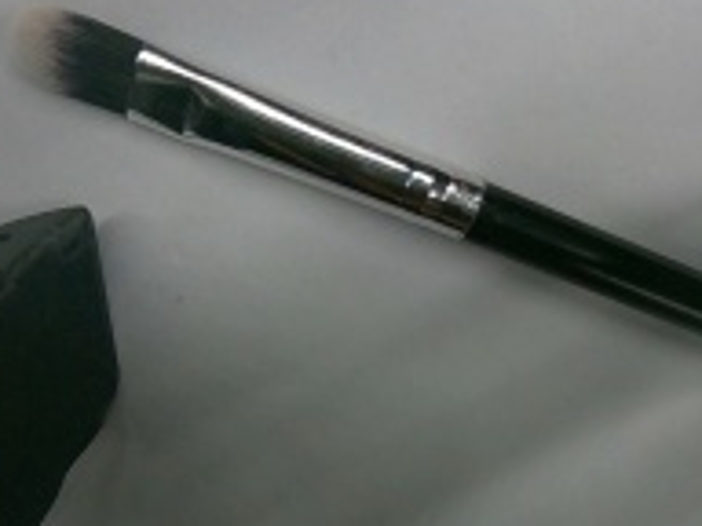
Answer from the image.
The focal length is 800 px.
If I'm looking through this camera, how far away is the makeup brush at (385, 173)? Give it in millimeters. 96
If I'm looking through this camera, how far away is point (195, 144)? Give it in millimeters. 95
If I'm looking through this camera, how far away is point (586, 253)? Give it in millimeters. 98
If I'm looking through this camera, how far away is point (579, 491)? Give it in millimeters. 105
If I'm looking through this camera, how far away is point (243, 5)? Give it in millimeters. 94
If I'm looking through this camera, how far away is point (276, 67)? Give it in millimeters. 95
